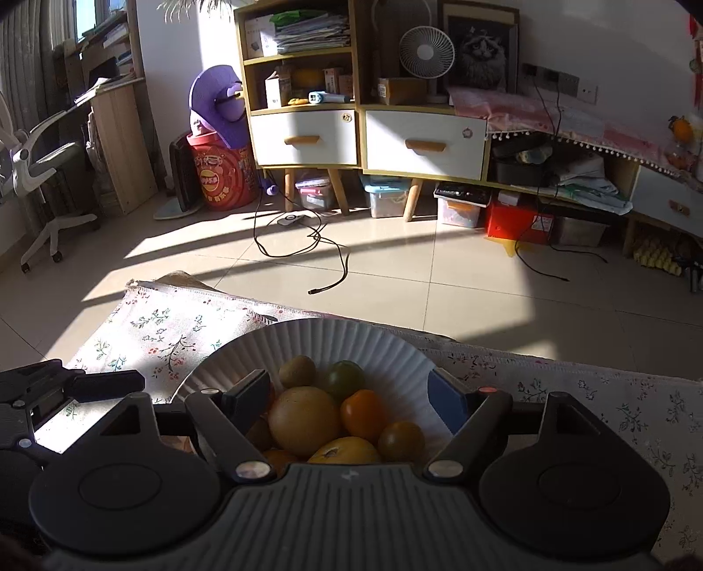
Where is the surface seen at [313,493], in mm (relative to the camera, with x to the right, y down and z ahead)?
(-6, 34, 50)

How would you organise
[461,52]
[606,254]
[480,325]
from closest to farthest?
[480,325], [461,52], [606,254]

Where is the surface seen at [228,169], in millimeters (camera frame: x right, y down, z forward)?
(-467, -499, 1141)

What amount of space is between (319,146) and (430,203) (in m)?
0.424

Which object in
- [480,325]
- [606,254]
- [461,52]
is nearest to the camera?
[480,325]

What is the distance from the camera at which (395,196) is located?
3.433ft

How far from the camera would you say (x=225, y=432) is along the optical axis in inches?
2.74

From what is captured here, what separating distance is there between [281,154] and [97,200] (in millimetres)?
1212

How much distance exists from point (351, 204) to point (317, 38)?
0.601 m

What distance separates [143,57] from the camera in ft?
3.397

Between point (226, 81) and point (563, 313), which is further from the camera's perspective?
point (226, 81)

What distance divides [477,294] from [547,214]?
40.4 cm

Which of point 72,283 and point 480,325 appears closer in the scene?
point 480,325

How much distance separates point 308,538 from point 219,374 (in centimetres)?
21.7

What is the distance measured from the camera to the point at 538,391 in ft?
0.784

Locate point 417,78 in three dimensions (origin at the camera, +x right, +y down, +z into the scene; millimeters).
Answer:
(208, -662, 809)

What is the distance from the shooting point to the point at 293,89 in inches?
36.61

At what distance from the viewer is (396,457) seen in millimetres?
176

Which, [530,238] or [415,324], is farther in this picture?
[530,238]

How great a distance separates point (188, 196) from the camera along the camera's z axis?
119.5cm

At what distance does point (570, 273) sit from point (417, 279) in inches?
19.89

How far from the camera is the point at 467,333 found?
709 mm

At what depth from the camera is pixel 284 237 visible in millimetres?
1046
